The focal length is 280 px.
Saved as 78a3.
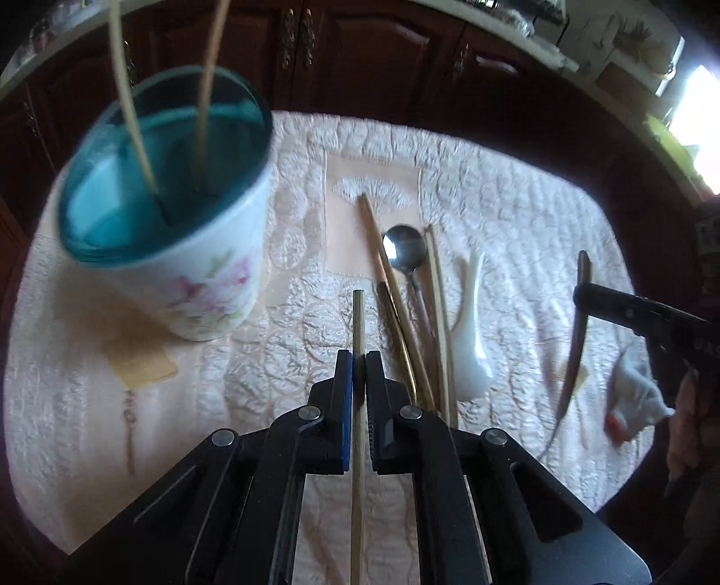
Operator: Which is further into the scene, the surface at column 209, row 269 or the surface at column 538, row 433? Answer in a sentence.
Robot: It's the surface at column 538, row 433.
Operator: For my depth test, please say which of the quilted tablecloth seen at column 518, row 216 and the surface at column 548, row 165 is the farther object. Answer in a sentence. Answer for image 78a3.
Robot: The surface at column 548, row 165 is further away.
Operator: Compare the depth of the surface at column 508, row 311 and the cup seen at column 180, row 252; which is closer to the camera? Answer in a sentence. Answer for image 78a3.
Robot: Pretty sure it's the cup seen at column 180, row 252.
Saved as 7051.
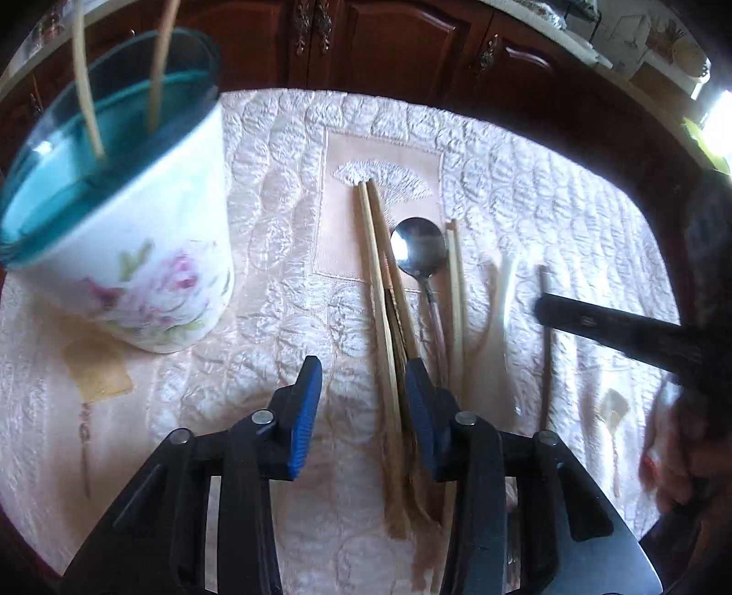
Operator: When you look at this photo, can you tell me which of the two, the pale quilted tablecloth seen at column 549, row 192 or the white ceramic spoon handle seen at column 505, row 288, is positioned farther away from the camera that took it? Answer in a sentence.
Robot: It would be the pale quilted tablecloth.
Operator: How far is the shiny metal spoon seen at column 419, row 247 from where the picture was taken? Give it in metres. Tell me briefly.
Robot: About 0.184m.
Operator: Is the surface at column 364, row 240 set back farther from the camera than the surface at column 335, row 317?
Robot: yep
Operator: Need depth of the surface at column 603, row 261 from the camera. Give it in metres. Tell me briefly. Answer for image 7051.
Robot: Depth: 0.236m.
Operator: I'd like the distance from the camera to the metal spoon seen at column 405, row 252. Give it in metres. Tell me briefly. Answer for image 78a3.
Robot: 0.232m.
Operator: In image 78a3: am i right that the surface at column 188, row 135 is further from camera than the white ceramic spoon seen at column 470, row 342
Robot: nope
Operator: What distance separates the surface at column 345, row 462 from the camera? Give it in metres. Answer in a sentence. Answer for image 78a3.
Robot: The surface at column 345, row 462 sits about 0.067m away.
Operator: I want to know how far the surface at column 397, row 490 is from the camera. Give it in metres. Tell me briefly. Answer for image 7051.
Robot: 0.121m.
